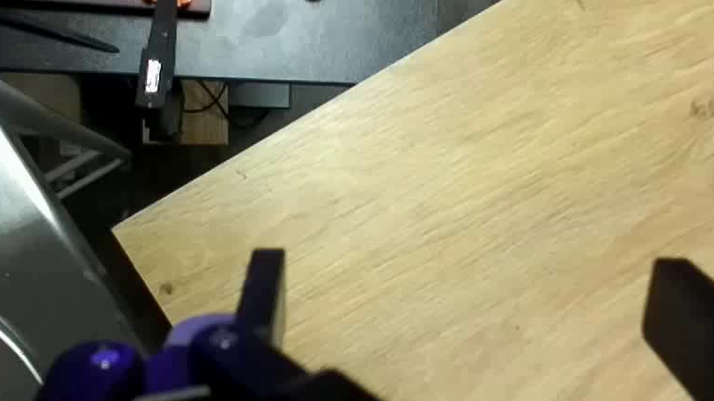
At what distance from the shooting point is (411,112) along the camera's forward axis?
0.389 meters

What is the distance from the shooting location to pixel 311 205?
1.218 feet

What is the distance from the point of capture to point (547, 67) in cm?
41.2

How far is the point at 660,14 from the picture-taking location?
43.3 cm

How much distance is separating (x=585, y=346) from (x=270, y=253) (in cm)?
31.3

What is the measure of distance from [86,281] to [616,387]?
31.2 cm

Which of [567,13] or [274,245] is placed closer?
[274,245]

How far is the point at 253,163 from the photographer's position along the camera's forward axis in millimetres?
364

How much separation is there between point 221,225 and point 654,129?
0.270m

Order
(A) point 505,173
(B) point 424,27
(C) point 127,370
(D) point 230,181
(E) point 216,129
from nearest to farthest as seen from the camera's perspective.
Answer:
1. (C) point 127,370
2. (D) point 230,181
3. (A) point 505,173
4. (B) point 424,27
5. (E) point 216,129

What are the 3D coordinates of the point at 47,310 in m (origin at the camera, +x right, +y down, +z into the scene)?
(-0.158, 0.057, 0.339)

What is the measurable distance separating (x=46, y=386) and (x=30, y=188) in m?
0.268

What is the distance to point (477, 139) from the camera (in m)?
0.399

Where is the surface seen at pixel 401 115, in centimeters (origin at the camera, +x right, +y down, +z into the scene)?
(2.5, -4.8, 38.8)

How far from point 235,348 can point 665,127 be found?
1.272ft

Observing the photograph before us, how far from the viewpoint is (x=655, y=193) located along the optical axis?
0.426 m

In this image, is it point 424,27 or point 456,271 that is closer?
point 456,271

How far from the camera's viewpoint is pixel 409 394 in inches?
15.03

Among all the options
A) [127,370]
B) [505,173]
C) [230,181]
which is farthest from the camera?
[505,173]

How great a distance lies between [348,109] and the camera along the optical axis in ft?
1.251

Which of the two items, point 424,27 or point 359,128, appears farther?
point 424,27

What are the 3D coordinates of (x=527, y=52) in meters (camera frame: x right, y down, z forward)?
(0.100, -0.088, 0.409)

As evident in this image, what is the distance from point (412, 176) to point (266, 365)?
0.942ft
